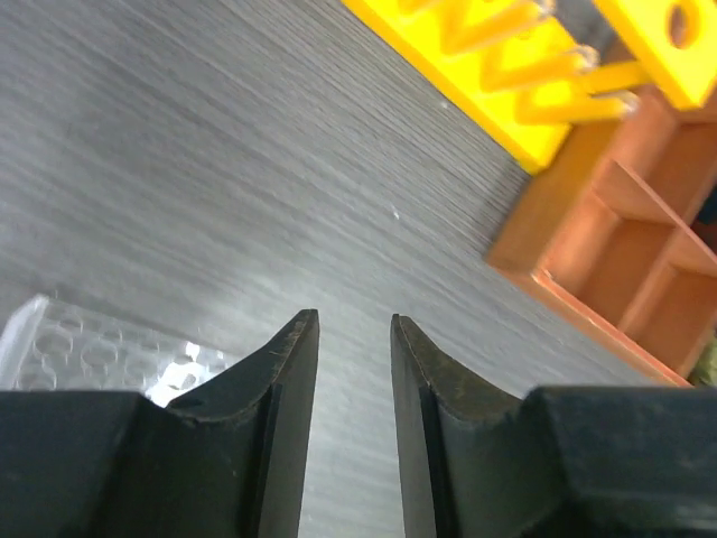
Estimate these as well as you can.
**Question:** Is it more than 0.13 m from the camera to the spot at (219, 31)? Answer yes or no.
**Answer:** yes

**Question:** What's the distance from my viewpoint to the spot at (422, 71)? Use metres. Leave out the unit.
**Answer:** 0.251

**Question:** What's the camera's distance to the spot at (149, 326)? Use metres. Leave out the unit.
**Answer:** 0.232

**Question:** Estimate the true distance between the spot at (605, 68) and the spot at (422, 71). Use metres. Leave out the unit.
**Answer:** 0.105

**Question:** Is the spot at (430, 150) at a shallower depth than the spot at (68, 216)? Answer yes or no.
**Answer:** no

**Question:** Tell me how far into the scene the spot at (605, 68) sits, measured from the camera. Use metres. Leave out the unit.
**Answer:** 0.249

